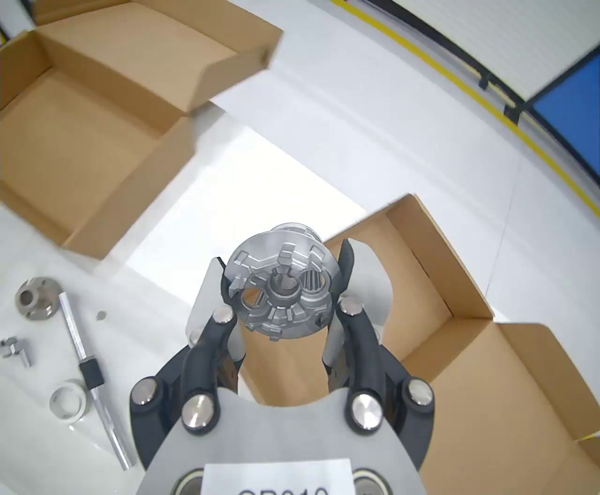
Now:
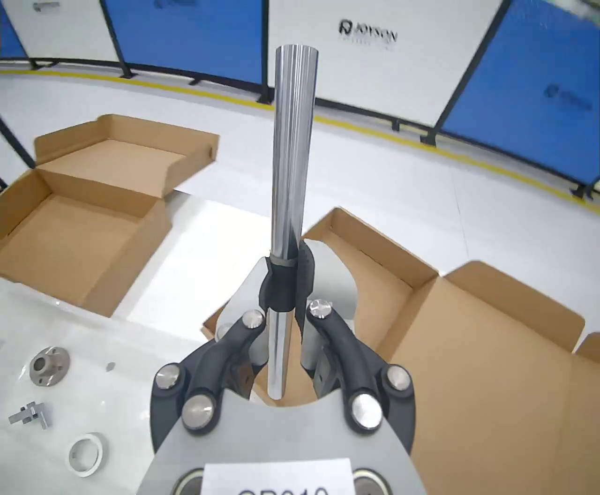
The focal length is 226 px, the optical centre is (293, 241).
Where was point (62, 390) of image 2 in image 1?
[48, 329]
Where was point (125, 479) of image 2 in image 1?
[106, 433]
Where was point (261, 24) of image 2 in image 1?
out of view
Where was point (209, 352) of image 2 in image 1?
on the gripper
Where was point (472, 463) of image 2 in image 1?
out of view
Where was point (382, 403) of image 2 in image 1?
on the gripper
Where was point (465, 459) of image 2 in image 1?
out of view
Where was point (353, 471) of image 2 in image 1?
on the gripper
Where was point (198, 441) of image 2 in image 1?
on the gripper
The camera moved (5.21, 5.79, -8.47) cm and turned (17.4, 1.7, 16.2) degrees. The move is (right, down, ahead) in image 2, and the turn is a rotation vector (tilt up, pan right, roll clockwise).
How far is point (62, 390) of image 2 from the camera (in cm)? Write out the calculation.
In image 1: (48, 329)
Lens distortion: too large to triangulate
Estimated depth ≈ 27.7 cm
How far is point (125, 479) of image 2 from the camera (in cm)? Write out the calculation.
In image 1: (106, 433)
Lens distortion: too large to triangulate
Estimated depth ≈ 23.5 cm
